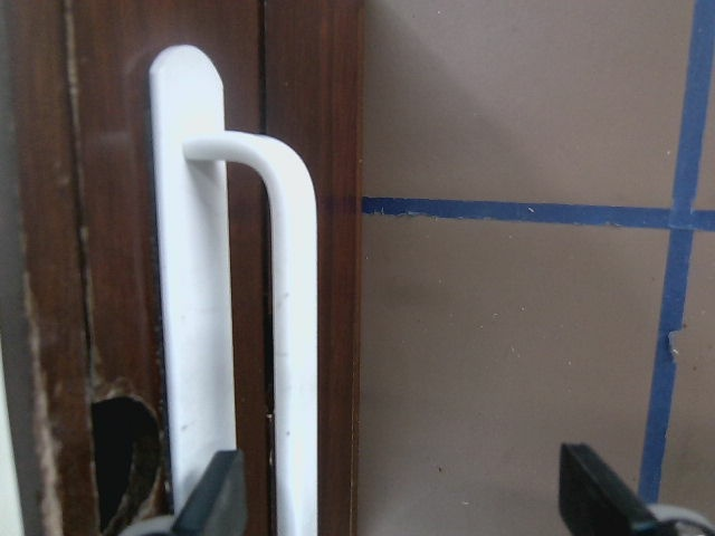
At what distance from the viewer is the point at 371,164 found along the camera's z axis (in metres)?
0.288

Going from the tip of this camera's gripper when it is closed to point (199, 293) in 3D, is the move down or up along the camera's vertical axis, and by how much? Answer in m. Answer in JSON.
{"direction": "up", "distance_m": 0.052}

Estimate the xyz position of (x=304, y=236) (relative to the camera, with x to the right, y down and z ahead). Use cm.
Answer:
(-1.5, -0.7, 13.0)

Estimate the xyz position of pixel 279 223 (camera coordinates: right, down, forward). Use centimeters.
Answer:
(-2.1, -1.0, 12.7)

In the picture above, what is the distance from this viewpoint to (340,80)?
0.246m

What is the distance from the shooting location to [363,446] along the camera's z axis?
316 millimetres

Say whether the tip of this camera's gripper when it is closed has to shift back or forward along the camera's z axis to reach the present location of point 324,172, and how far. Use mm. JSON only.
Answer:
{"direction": "forward", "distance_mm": 75}

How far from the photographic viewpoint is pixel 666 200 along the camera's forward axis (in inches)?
9.64

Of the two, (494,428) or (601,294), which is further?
(494,428)

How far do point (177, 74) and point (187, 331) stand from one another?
0.214 feet

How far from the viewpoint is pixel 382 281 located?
0.971 feet

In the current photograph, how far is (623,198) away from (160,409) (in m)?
0.225

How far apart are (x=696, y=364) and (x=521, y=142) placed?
139 mm

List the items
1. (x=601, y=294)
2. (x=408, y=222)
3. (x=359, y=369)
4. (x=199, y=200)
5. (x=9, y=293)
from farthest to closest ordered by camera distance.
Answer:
(x=359, y=369) → (x=408, y=222) → (x=601, y=294) → (x=199, y=200) → (x=9, y=293)

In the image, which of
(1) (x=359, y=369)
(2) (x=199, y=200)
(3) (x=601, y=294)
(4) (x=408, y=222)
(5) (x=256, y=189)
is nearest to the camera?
(2) (x=199, y=200)

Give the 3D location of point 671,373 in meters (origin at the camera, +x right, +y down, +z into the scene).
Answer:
(0.153, 0.054, 0.256)

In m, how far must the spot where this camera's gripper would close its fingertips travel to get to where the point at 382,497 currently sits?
0.178

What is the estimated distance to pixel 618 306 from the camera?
0.259 m

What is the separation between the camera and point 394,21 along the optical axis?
0.272 meters

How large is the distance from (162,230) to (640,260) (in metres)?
0.223

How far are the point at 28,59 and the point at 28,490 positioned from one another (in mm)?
84

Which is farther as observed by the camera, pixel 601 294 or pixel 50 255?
pixel 601 294

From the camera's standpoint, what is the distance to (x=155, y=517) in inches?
5.33

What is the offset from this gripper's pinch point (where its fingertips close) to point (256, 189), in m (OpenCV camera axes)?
(-0.047, -0.085, 0.012)

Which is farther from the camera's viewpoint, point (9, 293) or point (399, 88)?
point (399, 88)

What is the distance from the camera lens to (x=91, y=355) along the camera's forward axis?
11.3cm

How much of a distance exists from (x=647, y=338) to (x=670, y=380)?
0.024 m
